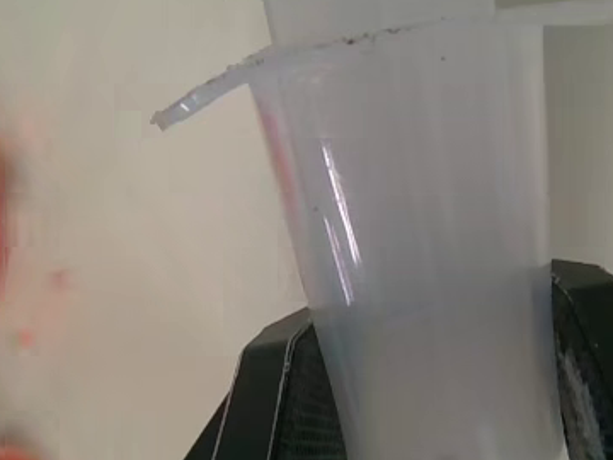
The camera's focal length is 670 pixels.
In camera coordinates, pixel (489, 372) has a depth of eight centimetres.
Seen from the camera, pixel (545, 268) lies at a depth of eight centimetres.
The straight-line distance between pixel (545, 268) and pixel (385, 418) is three centimetres.
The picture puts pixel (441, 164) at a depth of seven centimetres.
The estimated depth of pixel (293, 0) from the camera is eight centimetres.
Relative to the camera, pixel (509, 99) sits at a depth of seven centimetres.
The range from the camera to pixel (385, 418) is eight centimetres.
